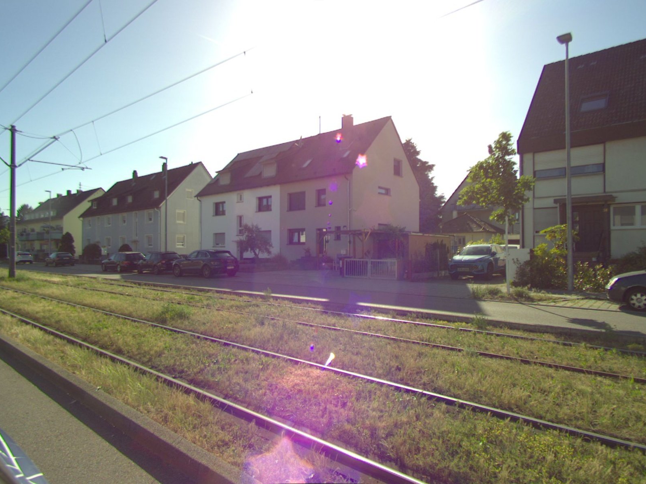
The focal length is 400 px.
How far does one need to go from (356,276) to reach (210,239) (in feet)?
69.6

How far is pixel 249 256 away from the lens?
34.5m

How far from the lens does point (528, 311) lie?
31.4 feet

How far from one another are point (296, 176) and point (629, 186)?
67.4ft

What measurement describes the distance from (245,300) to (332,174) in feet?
59.6

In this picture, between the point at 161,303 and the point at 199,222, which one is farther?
the point at 199,222

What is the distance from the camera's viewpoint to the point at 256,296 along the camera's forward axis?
12364 millimetres

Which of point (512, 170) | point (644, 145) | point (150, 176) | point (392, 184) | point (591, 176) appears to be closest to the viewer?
point (512, 170)

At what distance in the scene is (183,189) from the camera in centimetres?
4674

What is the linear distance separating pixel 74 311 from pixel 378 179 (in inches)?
945

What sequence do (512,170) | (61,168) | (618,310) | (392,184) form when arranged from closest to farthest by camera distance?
(618,310)
(512,170)
(61,168)
(392,184)

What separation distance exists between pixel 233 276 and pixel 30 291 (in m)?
10.2

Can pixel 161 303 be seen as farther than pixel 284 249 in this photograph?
No

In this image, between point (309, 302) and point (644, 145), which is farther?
point (644, 145)

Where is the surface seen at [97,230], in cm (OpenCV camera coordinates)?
(-3117, -156, 5555)

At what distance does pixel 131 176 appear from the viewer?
189 ft

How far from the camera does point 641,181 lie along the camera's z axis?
17490 mm

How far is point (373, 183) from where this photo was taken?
29.6m

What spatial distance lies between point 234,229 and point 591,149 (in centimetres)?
2678

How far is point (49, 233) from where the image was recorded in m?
63.4

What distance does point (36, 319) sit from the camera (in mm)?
8459

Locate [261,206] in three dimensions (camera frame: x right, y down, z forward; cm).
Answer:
(-530, -295, 3475)

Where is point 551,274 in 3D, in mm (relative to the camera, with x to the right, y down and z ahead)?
(8200, 1125, 14469)
